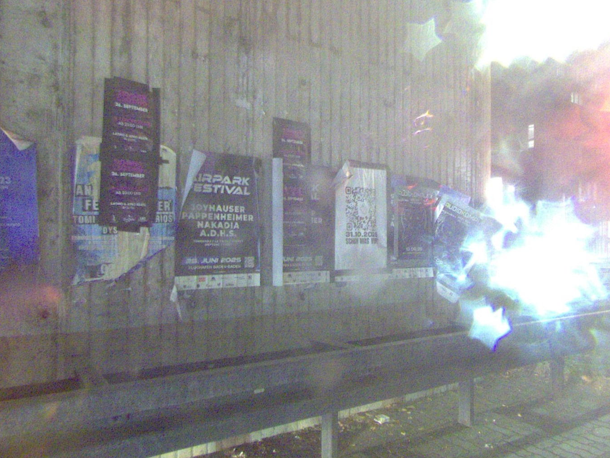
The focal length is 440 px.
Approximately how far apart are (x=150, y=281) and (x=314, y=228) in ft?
4.08

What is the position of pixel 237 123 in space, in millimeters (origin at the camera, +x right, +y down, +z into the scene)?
(-452, -670, 2922)

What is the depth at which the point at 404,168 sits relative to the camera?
3.86 m

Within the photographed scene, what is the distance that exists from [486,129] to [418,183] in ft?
3.99

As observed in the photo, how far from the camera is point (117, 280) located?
2.43m

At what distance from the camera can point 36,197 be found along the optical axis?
2249 mm

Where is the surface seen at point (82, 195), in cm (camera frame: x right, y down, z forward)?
(-122, -18, 236)

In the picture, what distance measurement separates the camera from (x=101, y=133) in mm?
2409

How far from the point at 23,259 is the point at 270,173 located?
157cm

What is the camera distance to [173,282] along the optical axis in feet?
8.61

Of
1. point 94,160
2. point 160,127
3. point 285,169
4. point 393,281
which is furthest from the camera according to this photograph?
point 393,281

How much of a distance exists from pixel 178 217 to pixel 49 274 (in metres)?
0.77

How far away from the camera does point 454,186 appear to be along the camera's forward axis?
427 centimetres

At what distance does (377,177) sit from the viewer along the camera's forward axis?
145 inches

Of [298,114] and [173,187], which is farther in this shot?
[298,114]

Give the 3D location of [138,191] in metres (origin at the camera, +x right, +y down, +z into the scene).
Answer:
(-0.97, -0.21, 2.52)

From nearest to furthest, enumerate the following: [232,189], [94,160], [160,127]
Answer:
[94,160] → [160,127] → [232,189]

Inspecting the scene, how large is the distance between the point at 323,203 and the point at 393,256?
835 millimetres

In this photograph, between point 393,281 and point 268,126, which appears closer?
point 268,126

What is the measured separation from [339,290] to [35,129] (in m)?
2.26

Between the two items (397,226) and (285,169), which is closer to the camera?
(285,169)

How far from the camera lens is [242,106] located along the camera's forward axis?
296 centimetres

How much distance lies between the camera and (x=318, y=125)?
3311mm
